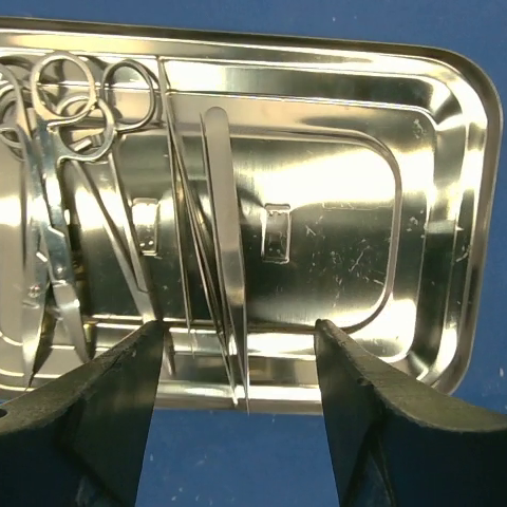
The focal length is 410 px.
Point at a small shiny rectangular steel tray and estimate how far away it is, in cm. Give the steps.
Pixel: (357, 148)
Edge pixels: (194, 406), (213, 32)
Size in the image = sqrt((213 - 194)^2 + (406 - 32)^2) = 374 px
True size: about 16.9 cm
Depth = focal length * true size / size in the image = 410 * 16.9 / 374 = 18.5 cm
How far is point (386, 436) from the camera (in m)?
0.071
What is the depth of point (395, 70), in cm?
17.9
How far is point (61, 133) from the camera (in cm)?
17.8
